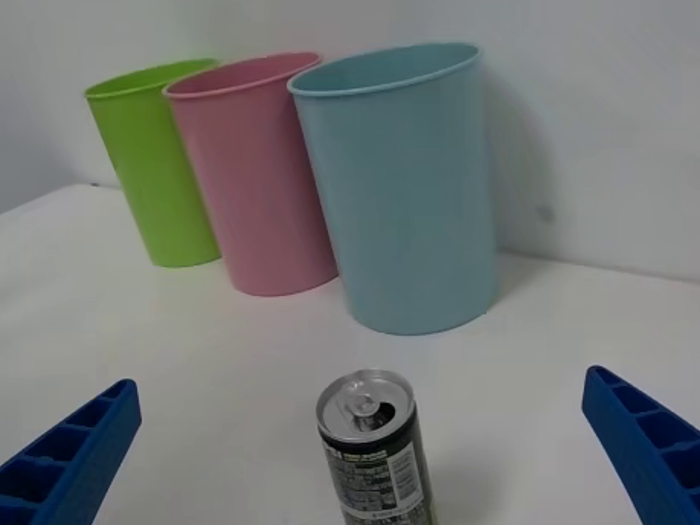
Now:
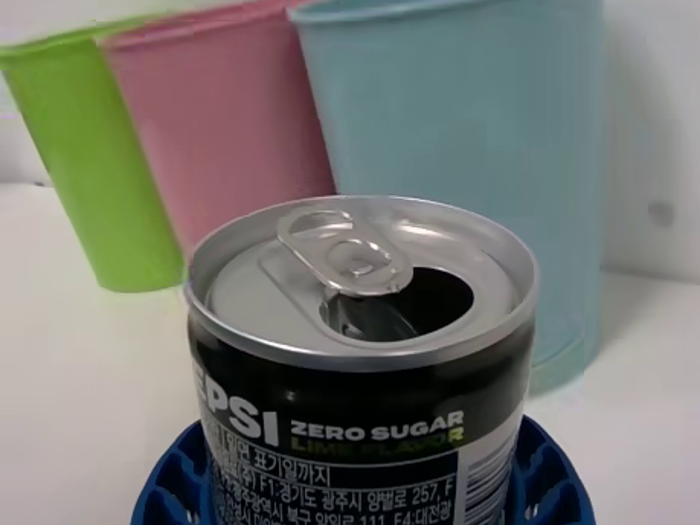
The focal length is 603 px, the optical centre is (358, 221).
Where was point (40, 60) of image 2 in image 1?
[118, 100]
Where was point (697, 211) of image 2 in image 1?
[566, 212]
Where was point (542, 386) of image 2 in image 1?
[448, 324]
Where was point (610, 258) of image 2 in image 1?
[515, 245]
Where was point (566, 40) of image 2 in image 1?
[445, 109]
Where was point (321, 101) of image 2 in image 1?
[305, 140]
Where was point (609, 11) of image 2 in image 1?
[501, 77]
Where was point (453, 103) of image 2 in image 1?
[379, 145]
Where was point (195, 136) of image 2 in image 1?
[227, 158]
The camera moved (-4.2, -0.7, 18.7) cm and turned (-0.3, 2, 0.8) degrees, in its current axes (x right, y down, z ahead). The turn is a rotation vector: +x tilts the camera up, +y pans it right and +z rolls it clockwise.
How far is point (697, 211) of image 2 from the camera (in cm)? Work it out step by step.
Same point in image 1: (566, 212)
Lens distortion: small
With the camera's turn undone = (566, 212) rotated by (0.3, -2, -0.8) degrees = (543, 206)
Shift in x = 543 − 697 = -154 px
Pixels from centre = 543 − 358 = 185 px
Depth = (focal length × move right − pixels from centre × move ahead) / shift = (603 × (-4.2) − 185 × 18.7) / (-154) = (-2532.6 − 3459.5) / (-154) = -5992.1 / (-154) = 38.9 cm
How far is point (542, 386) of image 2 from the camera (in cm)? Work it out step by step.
Same point in image 1: (448, 324)
Lens distortion: small
With the camera's turn undone = (448, 324) rotated by (0.3, -2, -0.8) degrees = (428, 319)
Shift in x = 428 − 542 = -114 px
Pixels from centre = 428 − 358 = 70 px
Depth = (focal length × move right − pixels from centre × move ahead) / shift = (603 × (-4.2) − 70 × 18.7) / (-114) = (-2532.6 − 1309) / (-114) = -3841.6 / (-114) = 33.7 cm
